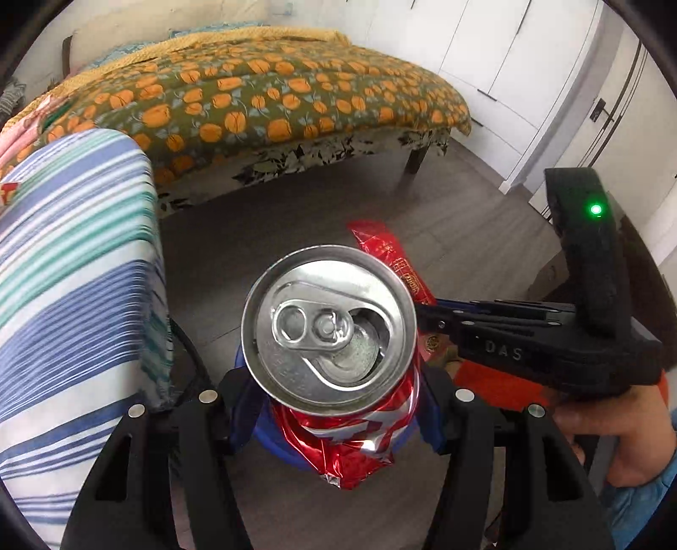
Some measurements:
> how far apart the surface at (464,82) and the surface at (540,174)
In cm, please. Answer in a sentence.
The surface at (540,174) lies at a distance from the surface at (464,82) of about 84.2 centimetres.
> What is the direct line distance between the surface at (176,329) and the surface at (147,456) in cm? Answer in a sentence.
Going straight from the surface at (176,329) to the surface at (147,456) covers 57.0 centimetres.
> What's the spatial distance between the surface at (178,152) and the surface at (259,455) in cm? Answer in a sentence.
The straight-line distance between the surface at (178,152) and the surface at (259,455) is 59.1 centimetres.
